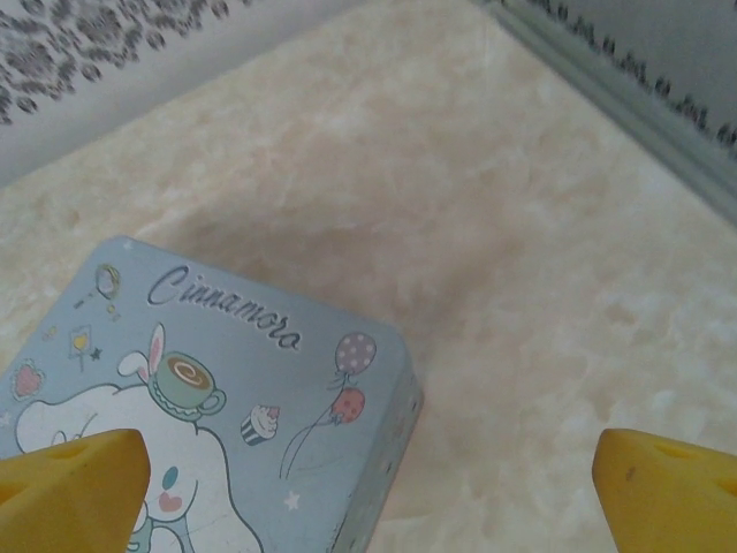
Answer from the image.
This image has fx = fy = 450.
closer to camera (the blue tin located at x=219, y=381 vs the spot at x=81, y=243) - the blue tin located at x=219, y=381
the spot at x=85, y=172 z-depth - 380 mm
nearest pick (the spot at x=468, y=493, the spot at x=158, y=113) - the spot at x=468, y=493
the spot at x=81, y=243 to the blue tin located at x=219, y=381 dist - 237 mm
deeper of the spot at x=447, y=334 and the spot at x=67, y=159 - the spot at x=67, y=159
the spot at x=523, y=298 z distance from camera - 247 mm
